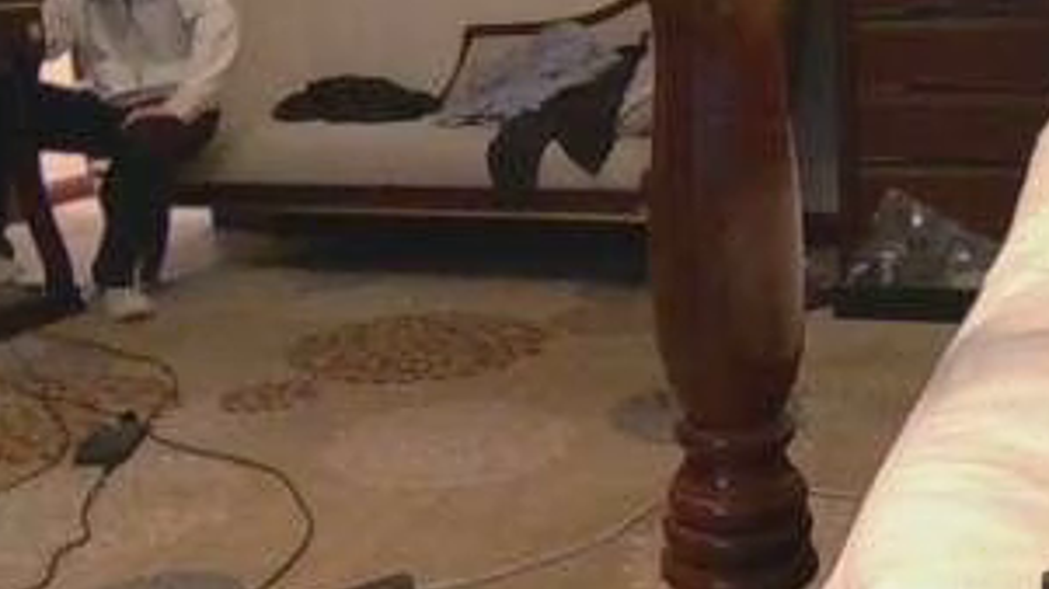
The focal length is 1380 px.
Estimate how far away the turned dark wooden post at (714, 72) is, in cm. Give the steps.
Actual span ≈ 7.7 cm
Opposite edges: (657, 75), (783, 70)
Span in pixels = √((783 − 657)² + (75 − 70)²) = 126 px
Distance from the camera = focal length × actual span ÷ span in pixels = 1380 × 7.7 ÷ 126 = 84.3 cm
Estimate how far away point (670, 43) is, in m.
0.81
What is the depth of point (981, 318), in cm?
85.6
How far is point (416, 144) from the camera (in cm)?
357.1
